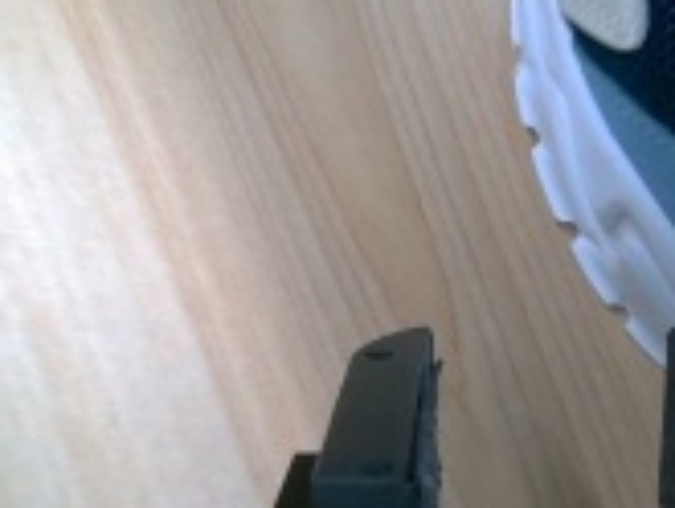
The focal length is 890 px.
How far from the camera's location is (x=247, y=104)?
17.5 centimetres

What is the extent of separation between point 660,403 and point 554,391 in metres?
0.020

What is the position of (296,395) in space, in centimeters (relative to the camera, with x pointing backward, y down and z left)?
(-15.9, 2.5, 0.7)

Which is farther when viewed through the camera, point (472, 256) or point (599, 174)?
point (472, 256)

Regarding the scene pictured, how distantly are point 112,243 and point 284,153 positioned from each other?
35 mm

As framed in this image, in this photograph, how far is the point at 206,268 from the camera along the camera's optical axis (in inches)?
6.57

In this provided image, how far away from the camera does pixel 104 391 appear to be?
162 mm

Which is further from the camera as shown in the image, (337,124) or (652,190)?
(337,124)

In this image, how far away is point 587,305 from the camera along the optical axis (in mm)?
159

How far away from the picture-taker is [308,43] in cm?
17.8

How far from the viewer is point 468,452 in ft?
0.504

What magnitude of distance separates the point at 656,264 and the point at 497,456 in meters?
0.044

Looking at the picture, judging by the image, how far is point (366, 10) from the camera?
179mm

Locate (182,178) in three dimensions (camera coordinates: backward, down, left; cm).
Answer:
(-17.2, -1.4, 2.8)

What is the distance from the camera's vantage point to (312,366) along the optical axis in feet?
0.526

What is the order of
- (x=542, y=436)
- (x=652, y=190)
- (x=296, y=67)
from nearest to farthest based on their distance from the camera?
(x=652, y=190), (x=542, y=436), (x=296, y=67)

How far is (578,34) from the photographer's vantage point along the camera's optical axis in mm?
138

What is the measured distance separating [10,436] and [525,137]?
107mm

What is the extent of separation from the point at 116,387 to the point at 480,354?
0.211 feet

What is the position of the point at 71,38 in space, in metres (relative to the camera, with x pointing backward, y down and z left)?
(-0.181, -0.040, 0.049)

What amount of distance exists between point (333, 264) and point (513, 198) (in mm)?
36

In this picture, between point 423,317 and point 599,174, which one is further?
point 423,317

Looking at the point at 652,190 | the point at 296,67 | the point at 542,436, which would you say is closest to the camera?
the point at 652,190
